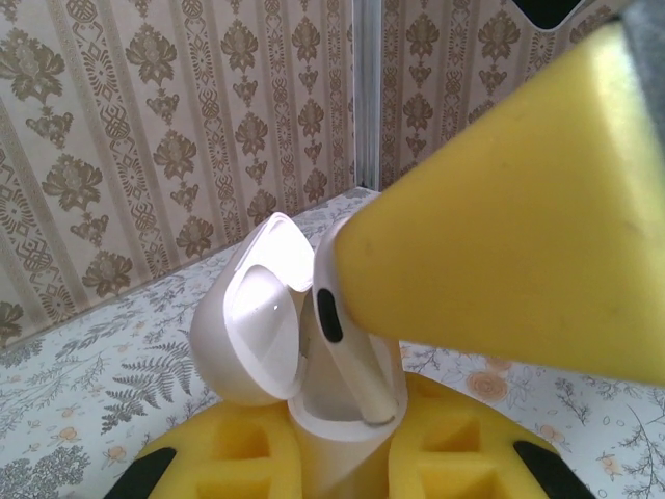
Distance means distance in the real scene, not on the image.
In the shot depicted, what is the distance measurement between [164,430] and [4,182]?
1.115 ft

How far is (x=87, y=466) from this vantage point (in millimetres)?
346

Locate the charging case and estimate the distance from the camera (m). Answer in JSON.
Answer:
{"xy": [341, 431], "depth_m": 0.064}

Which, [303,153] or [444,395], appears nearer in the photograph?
[444,395]

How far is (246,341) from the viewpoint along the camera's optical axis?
0.063 m

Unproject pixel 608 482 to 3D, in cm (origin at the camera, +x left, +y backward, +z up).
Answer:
(-21.7, -31.9, -18.5)

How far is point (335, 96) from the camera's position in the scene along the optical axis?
2.648 ft

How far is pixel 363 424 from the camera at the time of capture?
0.215 feet

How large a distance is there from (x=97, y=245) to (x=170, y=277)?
0.349 ft

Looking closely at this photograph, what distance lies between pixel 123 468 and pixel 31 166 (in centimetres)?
35.9

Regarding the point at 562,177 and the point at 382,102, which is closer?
the point at 562,177

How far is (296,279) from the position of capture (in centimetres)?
9.7

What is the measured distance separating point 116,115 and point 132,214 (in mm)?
136

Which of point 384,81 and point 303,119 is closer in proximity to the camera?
point 303,119

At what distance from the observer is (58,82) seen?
0.467m

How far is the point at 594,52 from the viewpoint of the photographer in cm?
3.5

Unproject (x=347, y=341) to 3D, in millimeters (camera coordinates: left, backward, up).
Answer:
(-2, -60, -14)

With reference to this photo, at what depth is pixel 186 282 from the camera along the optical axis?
0.589 metres
